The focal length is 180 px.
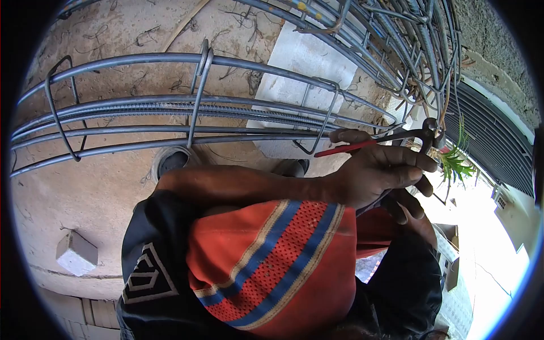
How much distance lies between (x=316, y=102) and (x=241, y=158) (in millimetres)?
224

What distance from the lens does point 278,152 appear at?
0.377 metres

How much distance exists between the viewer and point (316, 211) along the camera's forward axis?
97 millimetres

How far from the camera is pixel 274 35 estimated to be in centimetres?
28.3

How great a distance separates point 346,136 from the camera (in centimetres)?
21.9

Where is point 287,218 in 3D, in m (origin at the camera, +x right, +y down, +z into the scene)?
(0.005, 0.028, 0.095)

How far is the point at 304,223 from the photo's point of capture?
9.3 centimetres

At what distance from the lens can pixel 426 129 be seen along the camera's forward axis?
0.444 ft

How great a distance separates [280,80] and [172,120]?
218 millimetres

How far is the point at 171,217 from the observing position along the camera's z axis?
0.140 metres

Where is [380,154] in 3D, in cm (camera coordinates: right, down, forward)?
(10.5, -1.5, 15.9)

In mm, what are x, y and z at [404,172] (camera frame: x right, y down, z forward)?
(121, 4, 136)

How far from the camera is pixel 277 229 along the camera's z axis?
9.2cm

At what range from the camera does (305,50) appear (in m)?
0.261

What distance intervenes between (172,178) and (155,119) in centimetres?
16.4
